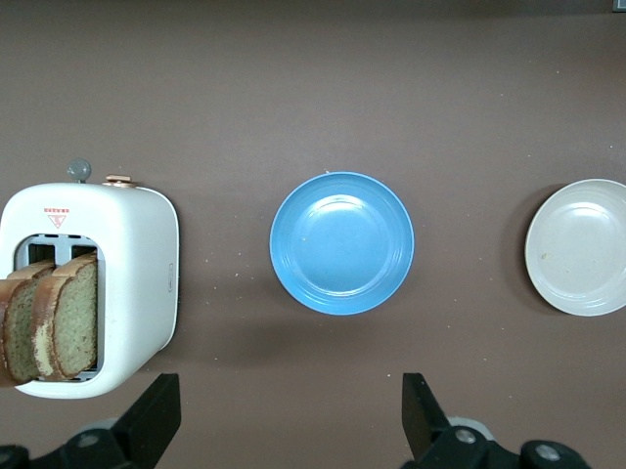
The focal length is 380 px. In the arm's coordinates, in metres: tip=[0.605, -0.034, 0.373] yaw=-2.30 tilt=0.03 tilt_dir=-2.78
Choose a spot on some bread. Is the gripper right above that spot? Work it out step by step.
Bread: pixel (66, 297)
Spot straight below the gripper: (302, 255)
Offset right in the image ~ -0.207 m
Offset up in the image ~ -0.004 m
Image right, in the arm's axes = (cos(yaw), sin(yaw)) = (cos(-2.30), sin(-2.30)) = (-0.666, -0.746)
Image up, in the arm's axes = (-sin(yaw), cos(yaw)) = (0.746, -0.666)
Move = offset right * image right + offset up * image up = -0.207 * (-0.666, -0.746) + (-0.004) * (0.746, -0.666) = (0.135, 0.157) m
Target = tip + move = (0.605, -0.034) + (0.135, 0.157) = (0.740, 0.123) m
Length of the move = sqrt(0.135**2 + 0.157**2) = 0.207 m
Lined up (within 0.02 m)? 0.207 >= 0.02, so no
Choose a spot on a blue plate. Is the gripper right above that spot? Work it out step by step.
Blue plate: pixel (342, 239)
Spot straight below the gripper: (302, 255)
Offset right in the image ~ 0.058 m
Offset up in the image ~ 0.020 m
Image right, in the arm's axes = (cos(yaw), sin(yaw)) = (cos(-2.30), sin(-2.30)) = (-0.666, -0.746)
Image up, in the arm's axes = (-sin(yaw), cos(yaw)) = (0.746, -0.666)
Move = offset right * image right + offset up * image up = 0.058 * (-0.666, -0.746) + 0.020 * (0.746, -0.666) = (-0.024, -0.057) m
Target = tip + move = (0.605, -0.034) + (-0.024, -0.057) = (0.581, -0.091) m
Length of the move = sqrt((-0.024)**2 + (-0.057)**2) = 0.062 m
Lined up (within 0.02 m)? 0.062 >= 0.02, so no
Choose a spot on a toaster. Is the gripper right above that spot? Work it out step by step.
Toaster: pixel (122, 220)
Spot straight below the gripper: (302, 255)
Offset right in the image ~ -0.178 m
Offset up in the image ~ 0.061 m
Image right, in the arm's axes = (cos(yaw), sin(yaw)) = (cos(-2.30), sin(-2.30)) = (-0.666, -0.746)
Image up, in the arm's axes = (-sin(yaw), cos(yaw)) = (0.746, -0.666)
Move = offset right * image right + offset up * image up = -0.178 * (-0.666, -0.746) + 0.061 * (0.746, -0.666) = (0.164, 0.092) m
Target = tip + move = (0.605, -0.034) + (0.164, 0.092) = (0.769, 0.058) m
Length of the move = sqrt(0.164**2 + 0.092**2) = 0.188 m
Lined up (within 0.02 m)? 0.188 >= 0.02, so no
